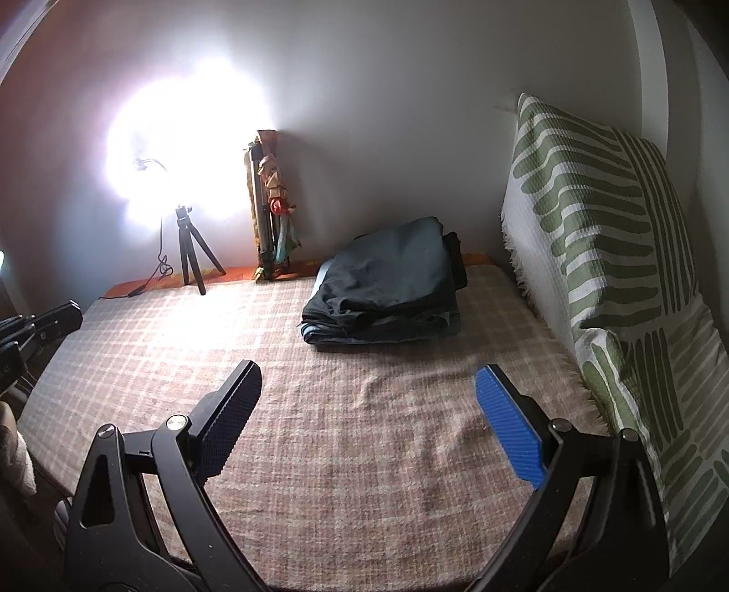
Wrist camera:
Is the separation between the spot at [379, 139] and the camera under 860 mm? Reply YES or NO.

YES

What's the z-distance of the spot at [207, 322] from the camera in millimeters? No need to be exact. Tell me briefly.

Maybe 504 mm.

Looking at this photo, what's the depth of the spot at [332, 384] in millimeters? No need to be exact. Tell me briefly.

Looks like 383 mm.

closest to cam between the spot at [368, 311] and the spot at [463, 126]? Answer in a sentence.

The spot at [368, 311] is nearer.

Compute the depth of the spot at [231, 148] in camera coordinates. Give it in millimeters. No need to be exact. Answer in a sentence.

I'd estimate 524 mm.

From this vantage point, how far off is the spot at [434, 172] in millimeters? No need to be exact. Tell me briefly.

Approximately 581 mm.

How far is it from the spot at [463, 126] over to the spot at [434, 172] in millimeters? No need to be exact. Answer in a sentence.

I'd say 133 mm.

